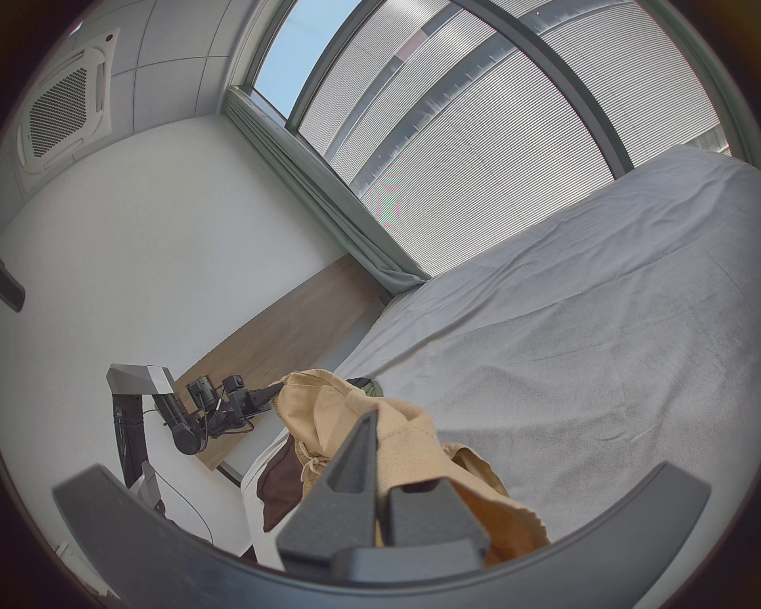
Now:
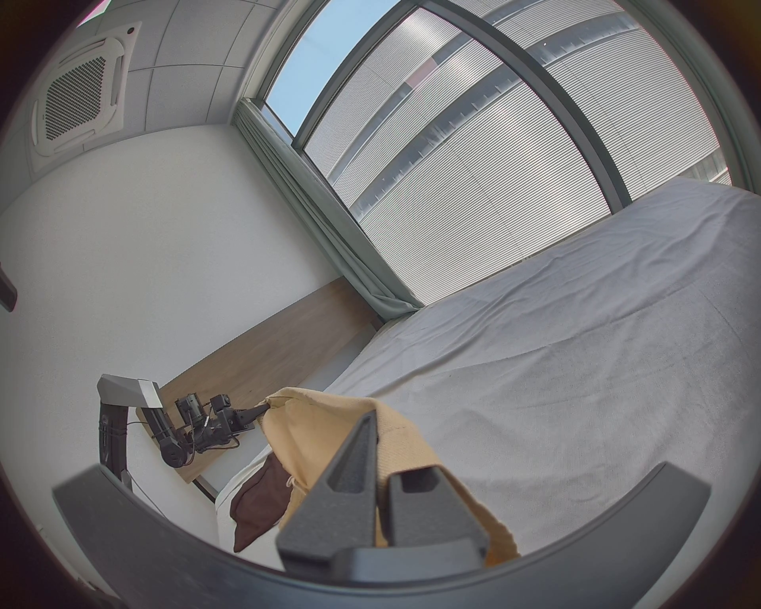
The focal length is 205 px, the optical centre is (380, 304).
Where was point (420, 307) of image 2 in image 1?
[427, 279]
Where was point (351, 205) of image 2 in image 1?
[350, 182]
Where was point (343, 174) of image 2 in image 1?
[339, 152]
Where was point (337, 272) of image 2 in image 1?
[343, 249]
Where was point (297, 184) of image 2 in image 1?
[294, 165]
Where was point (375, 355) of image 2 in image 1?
[387, 328]
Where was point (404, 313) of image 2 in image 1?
[412, 285]
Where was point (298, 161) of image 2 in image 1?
[294, 142]
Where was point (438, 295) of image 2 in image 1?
[446, 267]
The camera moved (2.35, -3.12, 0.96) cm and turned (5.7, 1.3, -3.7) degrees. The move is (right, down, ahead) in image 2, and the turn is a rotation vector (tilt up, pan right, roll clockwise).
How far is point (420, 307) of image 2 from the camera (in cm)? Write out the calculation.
Same point in image 1: (427, 279)
Lens distortion: small
Corrected for the turn = (427, 279) rotated by (-5.7, -1.3, 3.7) degrees = (423, 302)
Shift in y = 302 - 307 = -5 px, too small to triangulate
Estimated depth ~ 134.5 cm
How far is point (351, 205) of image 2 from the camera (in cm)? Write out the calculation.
Same point in image 1: (350, 182)
Lens distortion: too large to triangulate
Estimated depth ~ 133.7 cm
